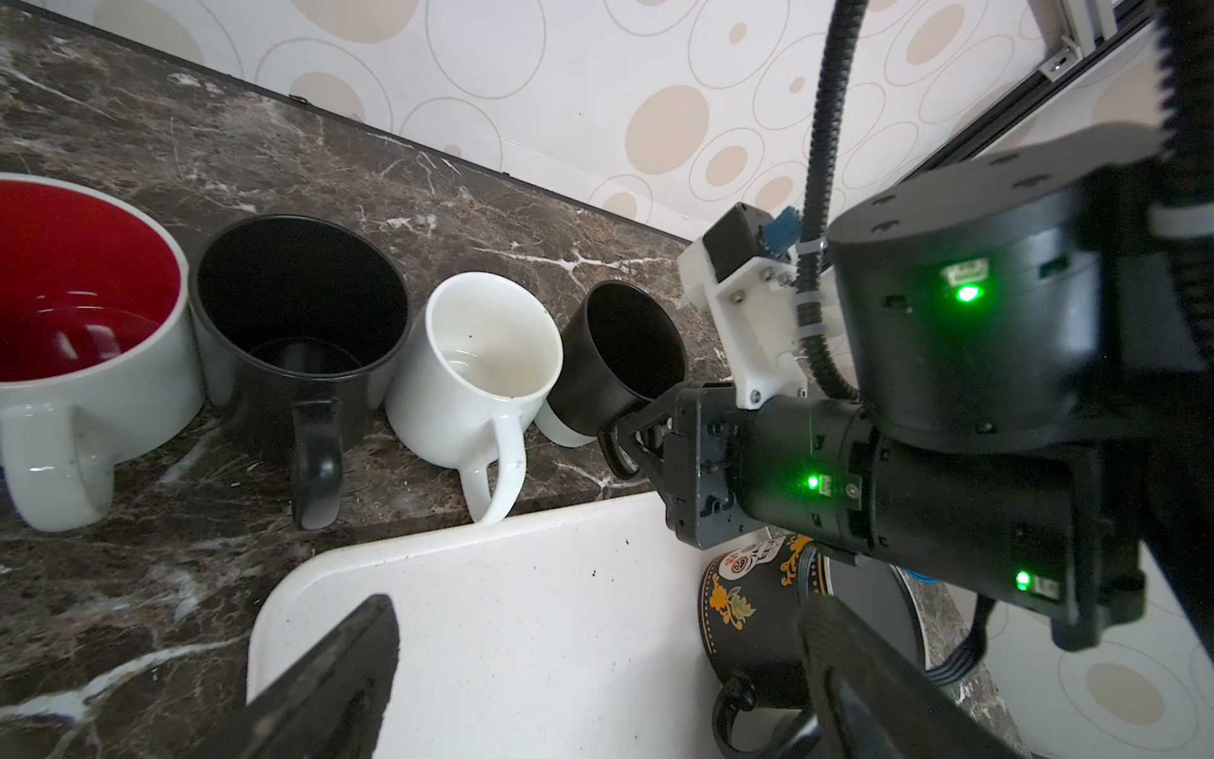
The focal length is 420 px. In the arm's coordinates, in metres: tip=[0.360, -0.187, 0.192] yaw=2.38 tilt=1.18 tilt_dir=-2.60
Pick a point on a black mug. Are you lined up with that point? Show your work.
Black mug: at (297, 293)
Where the gripper would land if lowered vertically: (409, 680)
Error right in the picture ≈ -0.108 m
Error up in the picture ≈ 0.155 m
Picture right, in the arm's axes = (cos(yaw), sin(yaw)) = (cos(2.38), sin(2.38)) = (-0.724, 0.690)
Picture up, in the arm's axes = (-sin(yaw), cos(yaw)) = (-0.690, -0.724)
Move = error right × picture right + error up × picture up = -0.108 × (-0.724, 0.690) + 0.155 × (-0.690, -0.724) = (-0.029, -0.187) m
Goal = tip + move = (0.360, -0.187) + (-0.029, -0.187) = (0.331, -0.374) m
Length of the move = √((-0.029)² + (-0.187)²) = 0.189 m
Lined up (within 0.02 m)? 0.189 ≥ 0.02, so no
